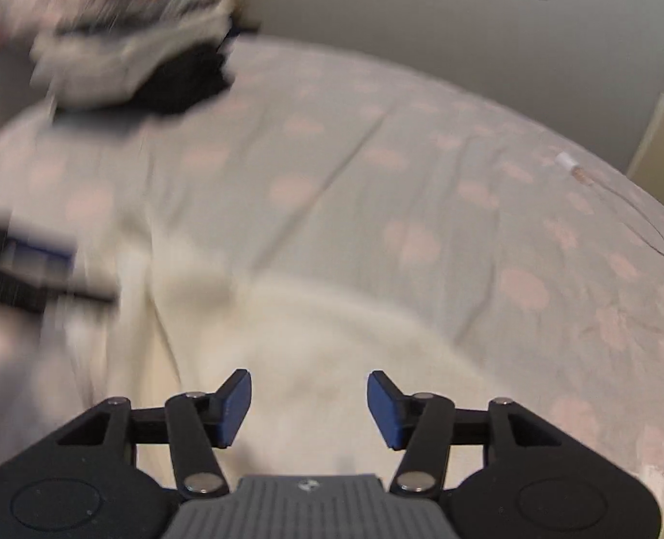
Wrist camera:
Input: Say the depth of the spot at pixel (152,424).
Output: around 8.0 cm
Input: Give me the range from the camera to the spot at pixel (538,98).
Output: around 144.9 cm
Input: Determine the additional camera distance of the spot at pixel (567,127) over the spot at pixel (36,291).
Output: around 132.1 cm
